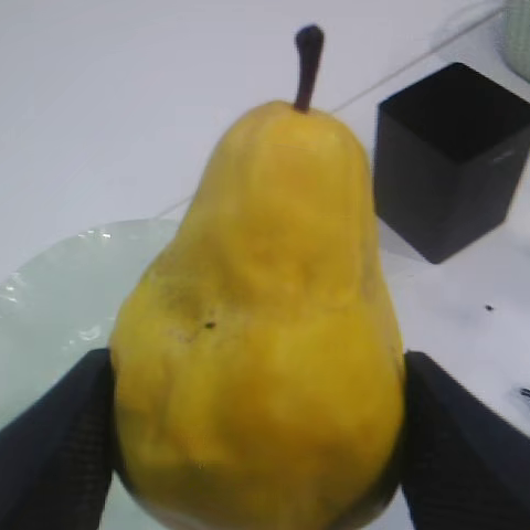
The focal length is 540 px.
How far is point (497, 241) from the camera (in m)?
0.403
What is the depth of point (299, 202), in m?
0.092
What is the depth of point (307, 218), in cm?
9.3
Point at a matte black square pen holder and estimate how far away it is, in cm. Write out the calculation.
Location: (456, 135)
Edges: (411, 244), (476, 72)
Apparent span = √((476 − 411)² + (244 − 72)²) = 184 px
Physical span ≈ 12.4 cm
Depth = focal length × physical span / apparent span = 540 × 12.4 / 184 = 36.4 cm
